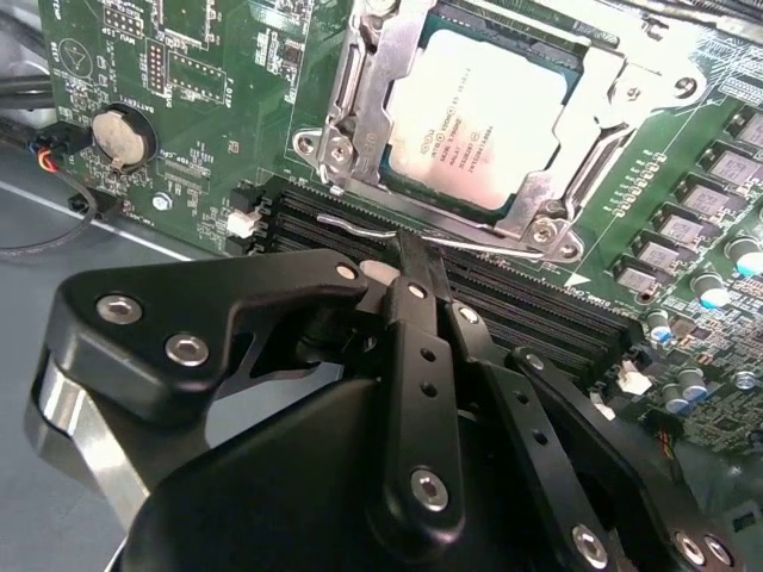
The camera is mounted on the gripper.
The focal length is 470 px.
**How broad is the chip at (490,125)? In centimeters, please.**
4.9 centimeters

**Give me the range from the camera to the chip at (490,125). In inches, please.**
5.2 inches

